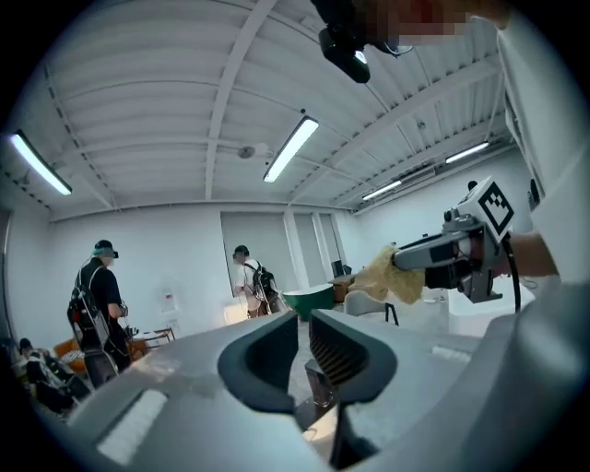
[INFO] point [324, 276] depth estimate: 3.77 m.
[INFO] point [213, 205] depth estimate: 2.46 m.
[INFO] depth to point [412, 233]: 3.46 m.
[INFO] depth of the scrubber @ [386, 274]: 0.17 m.
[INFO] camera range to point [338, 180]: 3.03 m.
